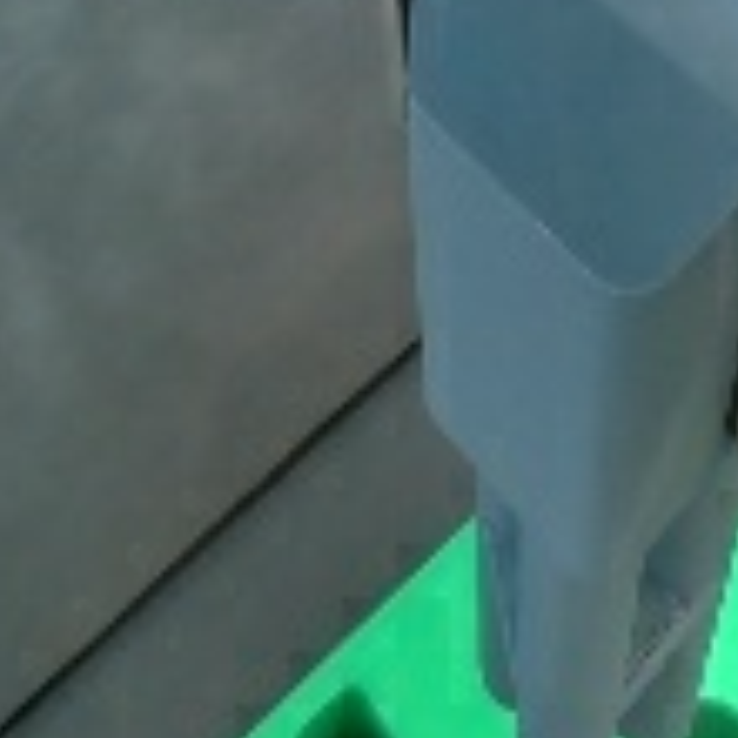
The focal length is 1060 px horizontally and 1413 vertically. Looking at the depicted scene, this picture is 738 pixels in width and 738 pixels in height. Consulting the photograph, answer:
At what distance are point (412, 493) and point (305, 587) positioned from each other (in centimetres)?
5.4

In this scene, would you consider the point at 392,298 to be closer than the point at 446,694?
No

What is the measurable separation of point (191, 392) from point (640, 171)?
0.34m

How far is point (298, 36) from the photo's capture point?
1.480 ft

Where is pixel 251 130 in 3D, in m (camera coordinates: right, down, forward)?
(-0.046, -0.072, 0.442)

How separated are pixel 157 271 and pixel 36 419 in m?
0.06

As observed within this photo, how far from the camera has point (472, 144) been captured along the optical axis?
0.414 ft

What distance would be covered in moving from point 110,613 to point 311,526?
0.269 ft

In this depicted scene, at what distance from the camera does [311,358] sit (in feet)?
1.50

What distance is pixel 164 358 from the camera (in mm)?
428

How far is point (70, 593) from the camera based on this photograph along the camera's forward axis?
419 mm

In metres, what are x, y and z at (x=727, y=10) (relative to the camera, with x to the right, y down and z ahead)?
(0.043, -0.032, 0.122)

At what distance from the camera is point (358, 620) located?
16.48 inches

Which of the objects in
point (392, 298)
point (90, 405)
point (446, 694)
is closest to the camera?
point (446, 694)

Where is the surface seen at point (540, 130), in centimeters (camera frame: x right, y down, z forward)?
(2.0, -2.1, 12.3)

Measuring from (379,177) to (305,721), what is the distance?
194mm

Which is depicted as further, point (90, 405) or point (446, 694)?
point (90, 405)

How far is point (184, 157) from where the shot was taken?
1.406 ft

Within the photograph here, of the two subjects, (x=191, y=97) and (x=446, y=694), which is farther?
(x=191, y=97)

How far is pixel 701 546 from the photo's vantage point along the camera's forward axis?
17.8cm

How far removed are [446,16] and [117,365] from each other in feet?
1.00

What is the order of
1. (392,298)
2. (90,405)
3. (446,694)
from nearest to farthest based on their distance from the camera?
(446,694), (90,405), (392,298)

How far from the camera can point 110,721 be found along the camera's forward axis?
41.3 centimetres
